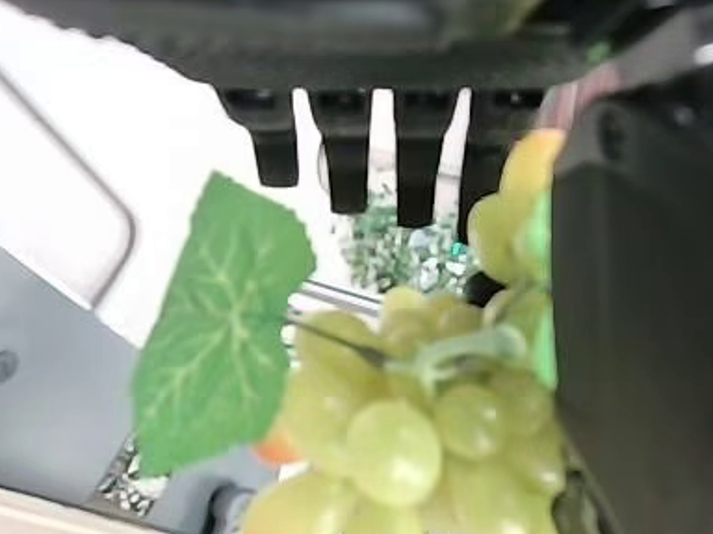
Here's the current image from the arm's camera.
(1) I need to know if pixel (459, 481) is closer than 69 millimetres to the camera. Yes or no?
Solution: no
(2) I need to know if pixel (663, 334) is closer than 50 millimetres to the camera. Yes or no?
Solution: no
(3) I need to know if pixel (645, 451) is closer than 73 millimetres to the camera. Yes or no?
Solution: no
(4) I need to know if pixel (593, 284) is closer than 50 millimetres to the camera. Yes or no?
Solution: no
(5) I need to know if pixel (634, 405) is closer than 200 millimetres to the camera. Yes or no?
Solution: yes
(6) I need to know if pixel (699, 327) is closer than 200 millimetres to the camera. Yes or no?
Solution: yes
